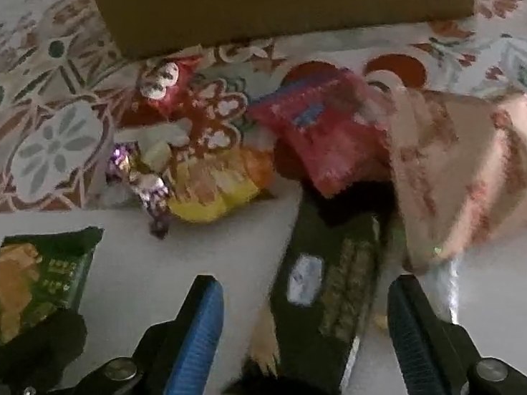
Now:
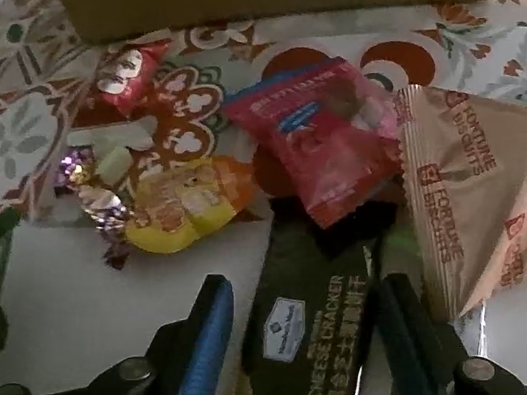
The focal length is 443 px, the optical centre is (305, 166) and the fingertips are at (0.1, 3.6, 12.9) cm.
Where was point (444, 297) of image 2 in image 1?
[421, 248]
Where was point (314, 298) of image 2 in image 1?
[329, 256]
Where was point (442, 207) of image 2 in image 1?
[420, 179]
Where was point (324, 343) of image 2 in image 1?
[336, 291]
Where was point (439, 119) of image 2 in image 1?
[417, 111]
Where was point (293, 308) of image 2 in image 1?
[312, 263]
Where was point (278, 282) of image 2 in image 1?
[299, 243]
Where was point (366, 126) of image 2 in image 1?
[364, 121]
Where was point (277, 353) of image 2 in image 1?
[298, 298]
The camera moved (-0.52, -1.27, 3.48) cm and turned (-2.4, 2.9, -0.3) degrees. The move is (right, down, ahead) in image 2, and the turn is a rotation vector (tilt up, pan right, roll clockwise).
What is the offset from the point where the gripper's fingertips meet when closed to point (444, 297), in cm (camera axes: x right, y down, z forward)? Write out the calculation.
In image 1: (421, 248)
Lens distortion: significant, but it mostly cancels in the depth
With the camera's turn undone = (421, 248) rotated by (2.4, -2.9, 0.3) degrees = (396, 229)
Disparity in y = 229 - 297 = -68 px
Pixels from centre = 229 - 166 = 63 px
Depth = (focal length × move down - pixels from centre × move ahead) / disparity = (443 × (-1.27) - 63 × 3.48) / (-68) = (-562.61 - 219.24) / (-68) = -781.85 / (-68) = 11.5 cm
Right of the camera ≈ 3.9 cm
Down from the camera ≈ 3.6 cm
From the fingertips = (right, down, depth) - fingertips = (3.9, 3.6, 11.5) - (0.1, 3.6, 12.9) = (3.8, 0.0, -1.4) cm
Would the fingertips close on that exact spot? maybe
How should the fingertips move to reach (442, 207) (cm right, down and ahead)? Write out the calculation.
In image 1: (420, 179)
Lens distortion: small
With the camera's turn undone = (420, 179) rotated by (2.4, -2.9, 0.3) degrees = (396, 161)
Disparity in x = 396 - 442 = -46 px
Pixels from centre = 396 - 305 = 91 px
Depth = (focal length × move right - pixels from centre × move ahead) / disparity = (443 × (-0.52) - 91 × 3.48) / (-46) = (-230.36 - 316.68) / (-46) = -547.04 / (-46) = 11.9 cm
Right of the camera = (x - centre x) × depth / focal length = (442 - 305) × 11.9 / 443 = 3.7 cm
Down from the camera = (y - centre y) × depth / focal length = (207 - 166) × 11.9 / 443 = 1.1 cm
From the fingertips = (right, down, depth) - fingertips = (3.7, 1.1, 11.9) - (0.1, 3.6, 12.9) = (3.6, -2.5, -1.0) cm
Would the fingertips close on that exact spot? no
